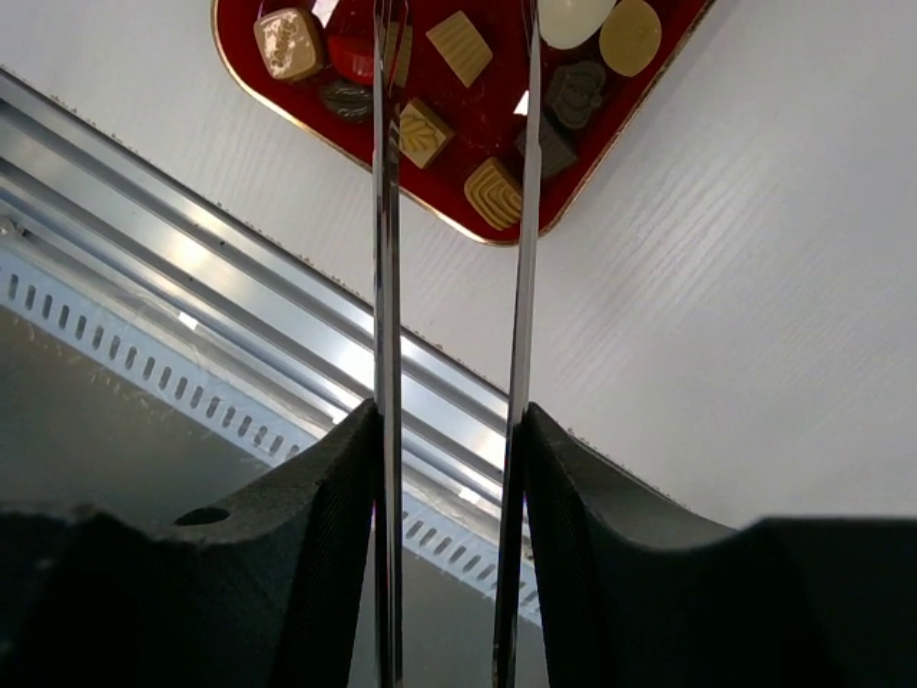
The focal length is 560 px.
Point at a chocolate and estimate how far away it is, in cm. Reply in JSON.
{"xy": [575, 92], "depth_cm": 21.7}
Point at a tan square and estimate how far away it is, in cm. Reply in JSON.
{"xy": [453, 36], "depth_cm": 21.7}
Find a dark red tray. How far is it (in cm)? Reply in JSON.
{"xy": [479, 111], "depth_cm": 23.9}
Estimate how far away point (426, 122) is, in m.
0.23
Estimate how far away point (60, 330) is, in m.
0.33
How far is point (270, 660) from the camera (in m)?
0.07
